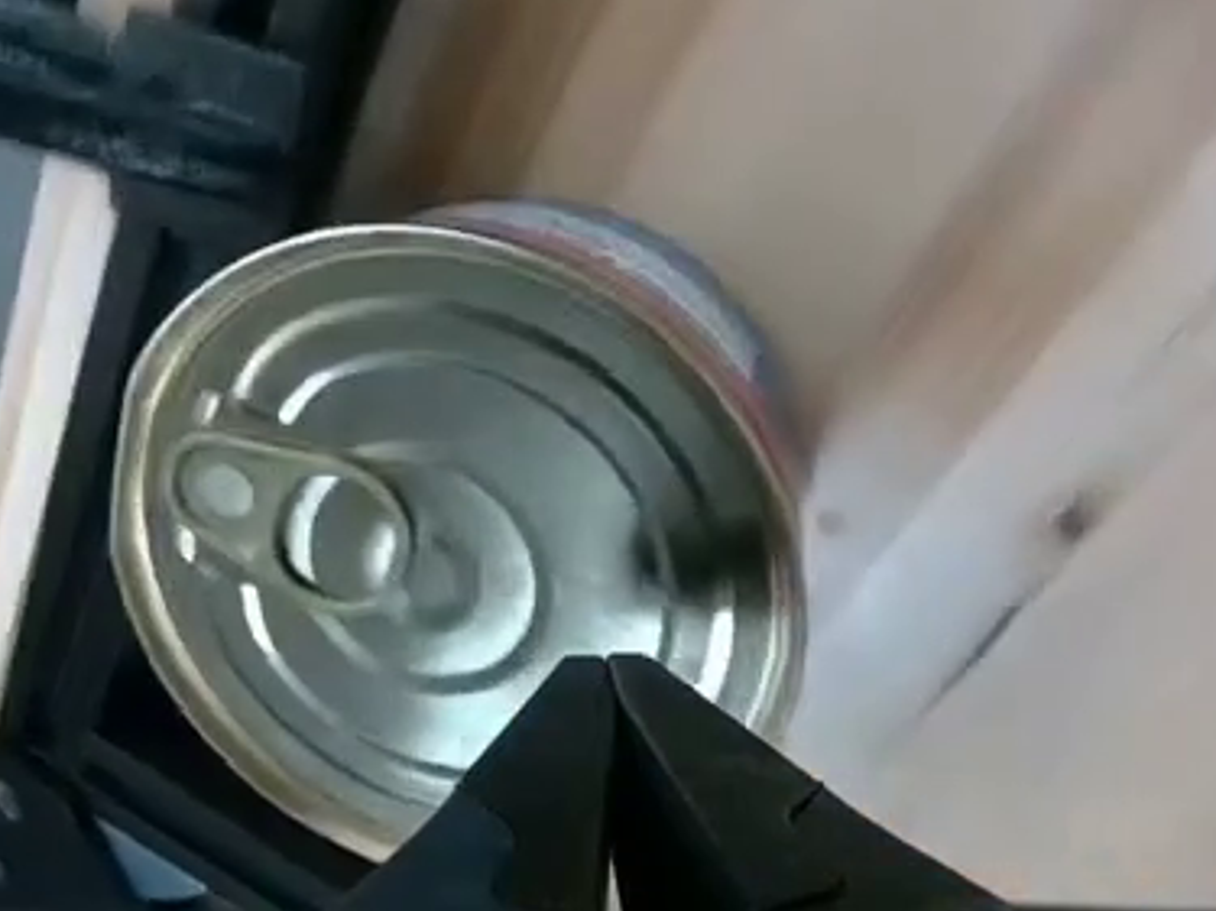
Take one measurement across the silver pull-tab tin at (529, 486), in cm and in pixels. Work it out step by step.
Actual span: about 8.7 cm
Endpoints: (131, 616), (769, 409)
Apparent span = sqrt((769 - 131)^2 + (616 - 409)^2) = 671 px
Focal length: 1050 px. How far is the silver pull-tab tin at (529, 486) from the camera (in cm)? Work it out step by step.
Depth = focal length * actual span / apparent span = 1050 * 8.7 / 671 = 13.6 cm
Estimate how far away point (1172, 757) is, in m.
0.148
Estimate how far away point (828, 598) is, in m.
0.154
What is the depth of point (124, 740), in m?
0.192
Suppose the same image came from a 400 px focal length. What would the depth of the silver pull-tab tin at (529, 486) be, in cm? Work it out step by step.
Depth = focal length * actual span / apparent span = 400 * 8.7 / 671 = 5.2 cm
